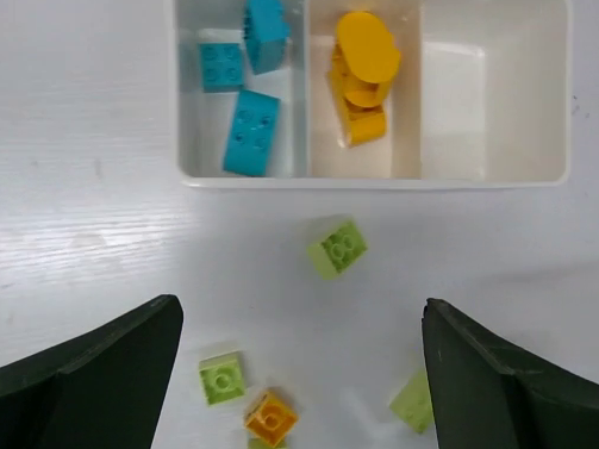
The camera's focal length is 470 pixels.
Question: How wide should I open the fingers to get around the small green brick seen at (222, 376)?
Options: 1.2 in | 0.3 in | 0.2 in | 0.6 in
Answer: 1.2 in

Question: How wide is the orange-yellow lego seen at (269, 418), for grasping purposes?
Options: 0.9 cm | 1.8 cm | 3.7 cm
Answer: 3.7 cm

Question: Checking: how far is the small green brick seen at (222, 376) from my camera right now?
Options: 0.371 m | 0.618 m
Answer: 0.371 m

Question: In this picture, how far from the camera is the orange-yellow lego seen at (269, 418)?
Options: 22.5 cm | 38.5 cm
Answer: 38.5 cm

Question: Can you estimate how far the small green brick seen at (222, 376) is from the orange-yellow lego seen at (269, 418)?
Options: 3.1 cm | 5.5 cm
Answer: 5.5 cm

